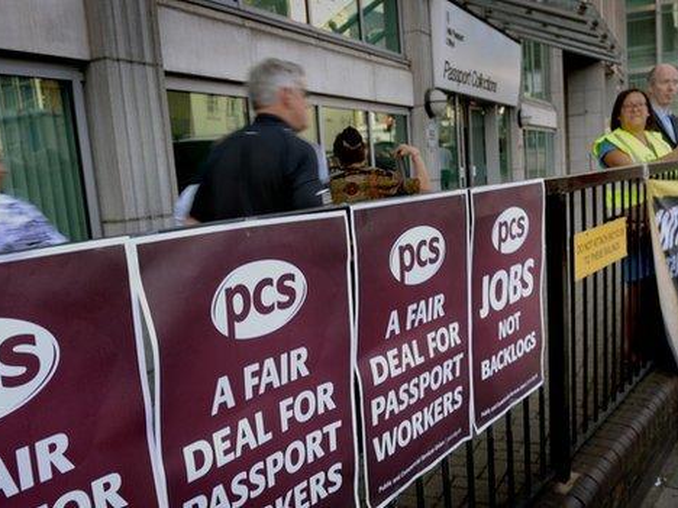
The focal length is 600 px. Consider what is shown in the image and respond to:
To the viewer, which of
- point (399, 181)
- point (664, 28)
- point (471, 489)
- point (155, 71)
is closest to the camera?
point (471, 489)

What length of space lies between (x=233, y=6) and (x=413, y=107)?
4.58m

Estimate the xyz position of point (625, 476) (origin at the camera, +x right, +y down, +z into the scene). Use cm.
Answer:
(129, 100, 266)

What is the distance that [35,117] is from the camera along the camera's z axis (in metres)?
4.80

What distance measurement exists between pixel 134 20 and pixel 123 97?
2.12 feet

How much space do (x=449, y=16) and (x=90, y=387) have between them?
36.7ft

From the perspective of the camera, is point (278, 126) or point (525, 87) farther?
point (525, 87)

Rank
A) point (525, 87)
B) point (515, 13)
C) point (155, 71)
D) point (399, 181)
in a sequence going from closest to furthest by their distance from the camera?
point (399, 181) < point (155, 71) < point (515, 13) < point (525, 87)

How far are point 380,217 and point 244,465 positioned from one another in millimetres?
708

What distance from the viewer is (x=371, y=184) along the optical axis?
4135 millimetres

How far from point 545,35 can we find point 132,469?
47.4 ft

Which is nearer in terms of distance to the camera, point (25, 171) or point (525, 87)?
point (25, 171)

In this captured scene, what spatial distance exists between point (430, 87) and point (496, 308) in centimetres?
897

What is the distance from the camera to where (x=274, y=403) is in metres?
1.37

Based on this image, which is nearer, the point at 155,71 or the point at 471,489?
the point at 471,489

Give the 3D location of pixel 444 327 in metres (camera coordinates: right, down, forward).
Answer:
(0.33, 0.23, 1.89)

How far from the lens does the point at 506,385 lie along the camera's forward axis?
2240 mm

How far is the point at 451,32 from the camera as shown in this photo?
434 inches

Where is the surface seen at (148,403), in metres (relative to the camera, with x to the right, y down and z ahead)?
(-0.36, 0.28, 1.15)

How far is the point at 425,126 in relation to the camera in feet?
33.9

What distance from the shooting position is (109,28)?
4885mm

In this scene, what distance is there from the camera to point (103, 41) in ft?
16.0

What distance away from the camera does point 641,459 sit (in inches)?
111
